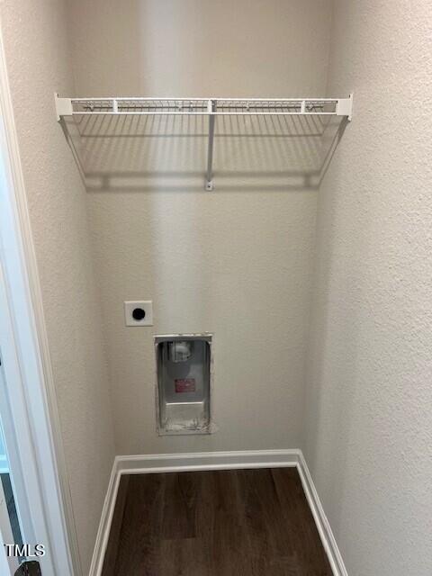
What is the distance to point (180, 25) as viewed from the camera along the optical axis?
1476mm

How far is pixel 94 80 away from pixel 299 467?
1.93 metres

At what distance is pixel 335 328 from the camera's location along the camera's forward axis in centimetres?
152

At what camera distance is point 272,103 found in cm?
154

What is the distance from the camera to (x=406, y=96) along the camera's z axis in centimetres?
97

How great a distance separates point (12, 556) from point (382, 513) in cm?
94

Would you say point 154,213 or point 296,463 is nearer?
point 154,213

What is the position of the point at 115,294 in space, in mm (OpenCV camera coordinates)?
(-426, 29, 1773)

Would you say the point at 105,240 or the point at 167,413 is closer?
the point at 105,240

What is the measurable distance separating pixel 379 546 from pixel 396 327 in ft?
2.12

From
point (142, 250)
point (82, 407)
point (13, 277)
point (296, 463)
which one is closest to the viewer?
point (13, 277)

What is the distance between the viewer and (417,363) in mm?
947

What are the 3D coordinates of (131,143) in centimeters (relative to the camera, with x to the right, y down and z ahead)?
(-32, -55, 159)

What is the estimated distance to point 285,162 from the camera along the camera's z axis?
165 cm

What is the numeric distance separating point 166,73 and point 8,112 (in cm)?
77

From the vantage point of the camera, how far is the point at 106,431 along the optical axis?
185 cm

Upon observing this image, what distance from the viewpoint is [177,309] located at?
1.82 metres

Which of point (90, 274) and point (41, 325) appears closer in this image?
point (41, 325)

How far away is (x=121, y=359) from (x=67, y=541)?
0.76m

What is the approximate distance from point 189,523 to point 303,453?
628mm

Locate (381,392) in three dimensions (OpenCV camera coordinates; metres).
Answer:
(0.45, 0.29, 1.14)

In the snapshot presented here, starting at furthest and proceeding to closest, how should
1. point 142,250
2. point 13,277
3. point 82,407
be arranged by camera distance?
1. point 142,250
2. point 82,407
3. point 13,277

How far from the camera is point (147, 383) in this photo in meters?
1.93
